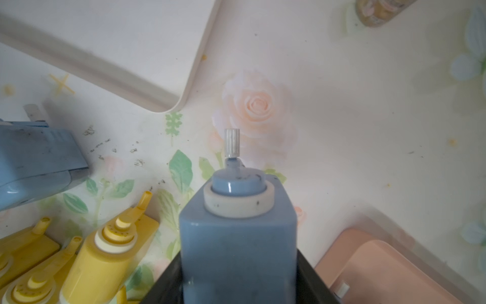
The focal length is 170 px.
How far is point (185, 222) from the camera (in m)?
0.069
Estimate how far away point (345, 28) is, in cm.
21.2
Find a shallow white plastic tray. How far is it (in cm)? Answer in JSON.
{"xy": [130, 45], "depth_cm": 20.3}
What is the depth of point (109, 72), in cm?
20.6
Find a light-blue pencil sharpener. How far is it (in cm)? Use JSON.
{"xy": [43, 163], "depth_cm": 16.7}
